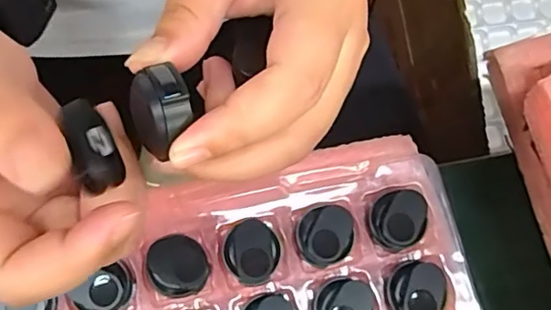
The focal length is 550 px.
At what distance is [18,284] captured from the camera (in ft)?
0.489

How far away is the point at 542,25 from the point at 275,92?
0.766 m

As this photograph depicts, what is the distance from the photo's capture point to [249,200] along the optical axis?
0.278 m

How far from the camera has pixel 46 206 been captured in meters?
0.171

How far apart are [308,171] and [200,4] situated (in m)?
0.134

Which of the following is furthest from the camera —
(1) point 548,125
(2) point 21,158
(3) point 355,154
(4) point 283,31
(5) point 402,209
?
(3) point 355,154

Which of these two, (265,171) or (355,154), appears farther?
(355,154)

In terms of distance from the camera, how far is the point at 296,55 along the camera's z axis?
16.1cm

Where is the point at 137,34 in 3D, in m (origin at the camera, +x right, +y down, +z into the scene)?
(-0.090, -0.078, 0.352)

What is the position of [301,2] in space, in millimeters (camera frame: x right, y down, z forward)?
(8, -46, 166)

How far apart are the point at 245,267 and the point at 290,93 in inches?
4.91

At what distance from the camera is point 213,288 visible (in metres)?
0.266

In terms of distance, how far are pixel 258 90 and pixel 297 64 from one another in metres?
0.014

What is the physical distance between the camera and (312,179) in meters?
0.290

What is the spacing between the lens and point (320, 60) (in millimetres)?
162

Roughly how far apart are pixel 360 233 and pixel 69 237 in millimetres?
164

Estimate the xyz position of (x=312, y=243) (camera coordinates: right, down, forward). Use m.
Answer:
(0.017, 0.042, 0.263)

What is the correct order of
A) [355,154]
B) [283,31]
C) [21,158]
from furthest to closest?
[355,154], [283,31], [21,158]

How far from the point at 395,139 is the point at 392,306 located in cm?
8.9

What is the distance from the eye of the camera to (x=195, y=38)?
178 millimetres

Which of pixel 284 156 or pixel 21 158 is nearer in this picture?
pixel 21 158

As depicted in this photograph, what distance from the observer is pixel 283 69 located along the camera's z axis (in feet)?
0.523

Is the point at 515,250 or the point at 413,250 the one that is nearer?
the point at 413,250
